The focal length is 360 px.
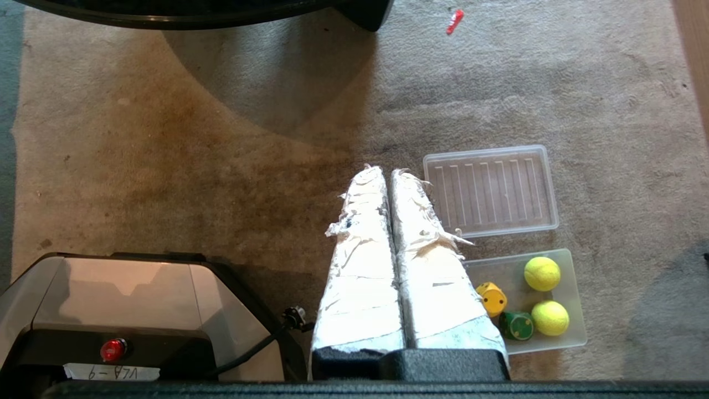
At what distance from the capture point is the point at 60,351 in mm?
482

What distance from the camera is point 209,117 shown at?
774 millimetres

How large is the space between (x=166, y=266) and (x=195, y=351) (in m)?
0.12

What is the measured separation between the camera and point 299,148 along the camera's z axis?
76.3cm

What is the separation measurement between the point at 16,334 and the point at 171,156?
0.40 metres

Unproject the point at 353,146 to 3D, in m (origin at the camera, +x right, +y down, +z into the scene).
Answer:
(-0.006, -0.120, 0.764)

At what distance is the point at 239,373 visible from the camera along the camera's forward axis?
1.602 feet

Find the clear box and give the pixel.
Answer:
(576, 338)

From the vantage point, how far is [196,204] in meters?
0.75

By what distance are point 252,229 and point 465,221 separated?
441mm

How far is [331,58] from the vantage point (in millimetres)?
793

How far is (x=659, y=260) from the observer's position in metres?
0.74

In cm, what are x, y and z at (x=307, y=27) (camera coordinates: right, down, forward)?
(-11.0, -39.6, 80.3)

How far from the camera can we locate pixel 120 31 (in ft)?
2.65

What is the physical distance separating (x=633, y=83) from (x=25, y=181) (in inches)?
53.21
